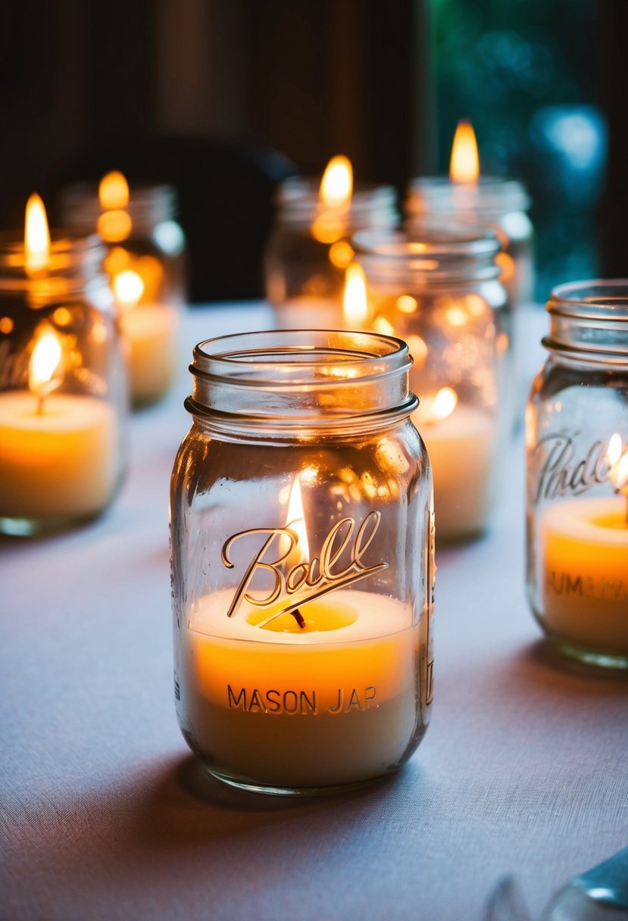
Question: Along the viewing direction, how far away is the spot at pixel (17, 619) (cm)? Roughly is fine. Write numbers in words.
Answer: seventy-five centimetres

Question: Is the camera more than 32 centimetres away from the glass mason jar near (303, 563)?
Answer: yes

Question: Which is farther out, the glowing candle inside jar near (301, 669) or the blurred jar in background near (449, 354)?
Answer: the blurred jar in background

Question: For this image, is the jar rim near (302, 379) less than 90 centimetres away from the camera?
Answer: yes

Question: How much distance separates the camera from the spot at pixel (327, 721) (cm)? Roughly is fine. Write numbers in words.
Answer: fifty-nine centimetres

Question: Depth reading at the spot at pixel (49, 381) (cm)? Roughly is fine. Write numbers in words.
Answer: eighty-seven centimetres

